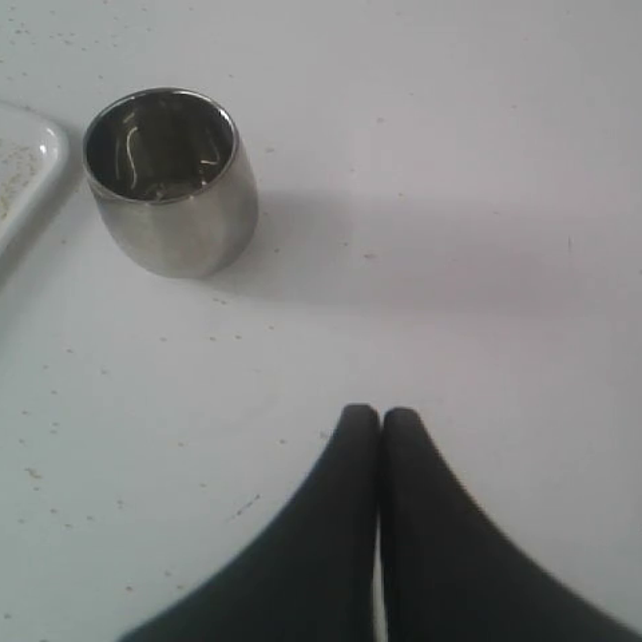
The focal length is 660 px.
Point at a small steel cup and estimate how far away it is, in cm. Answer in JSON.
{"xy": [165, 157], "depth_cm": 37.8}
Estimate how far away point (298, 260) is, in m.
0.396
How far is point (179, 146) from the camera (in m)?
0.375
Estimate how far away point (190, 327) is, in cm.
37.0
